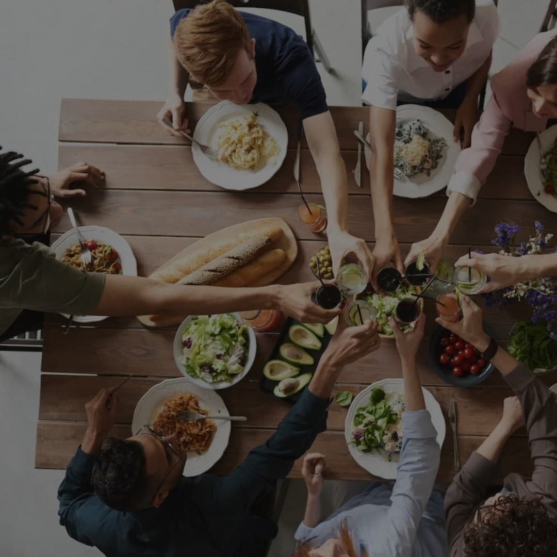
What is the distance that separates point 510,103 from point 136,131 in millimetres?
1501

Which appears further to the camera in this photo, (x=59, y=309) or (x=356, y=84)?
(x=356, y=84)

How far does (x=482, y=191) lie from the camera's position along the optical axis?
222cm

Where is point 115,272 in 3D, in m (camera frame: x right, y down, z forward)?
(-0.66, -0.02, 2.23)

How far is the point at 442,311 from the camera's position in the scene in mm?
2045

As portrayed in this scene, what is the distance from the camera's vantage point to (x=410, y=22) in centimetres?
209

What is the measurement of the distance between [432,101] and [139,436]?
6.16ft

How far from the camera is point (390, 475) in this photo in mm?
2068

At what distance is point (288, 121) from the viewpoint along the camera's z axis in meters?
2.31

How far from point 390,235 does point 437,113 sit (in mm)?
560

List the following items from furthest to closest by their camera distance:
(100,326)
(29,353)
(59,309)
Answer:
(29,353) → (100,326) → (59,309)

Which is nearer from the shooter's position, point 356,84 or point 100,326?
point 100,326

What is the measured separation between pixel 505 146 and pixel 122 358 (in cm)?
177

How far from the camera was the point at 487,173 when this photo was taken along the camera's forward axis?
6.97ft

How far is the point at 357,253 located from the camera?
202 cm

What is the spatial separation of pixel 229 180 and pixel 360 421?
1.09m

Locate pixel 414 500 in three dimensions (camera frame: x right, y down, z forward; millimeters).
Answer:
(482, 787, 1960)

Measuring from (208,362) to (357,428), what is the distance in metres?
0.61

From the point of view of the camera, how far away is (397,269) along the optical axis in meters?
2.09

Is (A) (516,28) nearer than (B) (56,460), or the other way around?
(B) (56,460)

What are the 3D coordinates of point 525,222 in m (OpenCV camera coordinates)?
(0.99, -0.22, 2.20)

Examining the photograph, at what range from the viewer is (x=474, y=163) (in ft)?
6.81

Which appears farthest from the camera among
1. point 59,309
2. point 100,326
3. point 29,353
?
point 29,353
